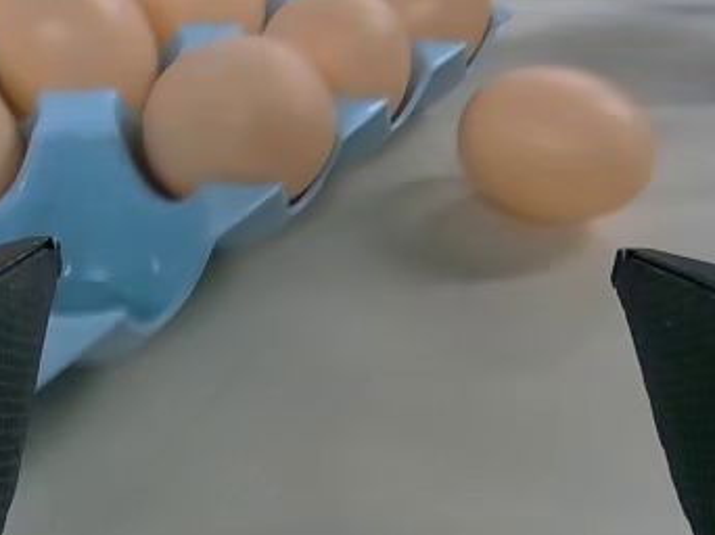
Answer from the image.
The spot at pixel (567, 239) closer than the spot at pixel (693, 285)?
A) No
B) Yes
A)
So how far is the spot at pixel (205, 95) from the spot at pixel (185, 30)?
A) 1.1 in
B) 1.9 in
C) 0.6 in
B)
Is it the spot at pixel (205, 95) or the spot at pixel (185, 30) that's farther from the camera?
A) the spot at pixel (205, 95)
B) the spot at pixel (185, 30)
B)
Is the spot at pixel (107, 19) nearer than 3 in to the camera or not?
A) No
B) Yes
A)
